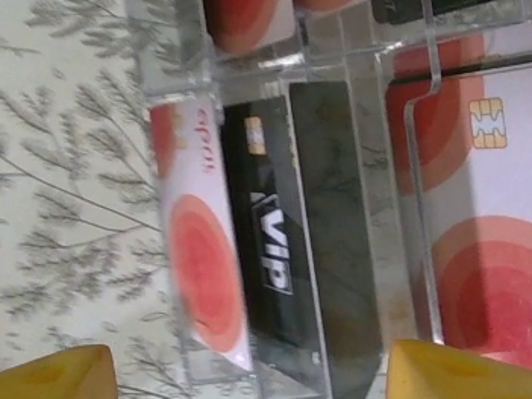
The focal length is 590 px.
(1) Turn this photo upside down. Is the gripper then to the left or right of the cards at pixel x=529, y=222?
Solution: right
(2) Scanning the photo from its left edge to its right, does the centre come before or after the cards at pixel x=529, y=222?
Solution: before
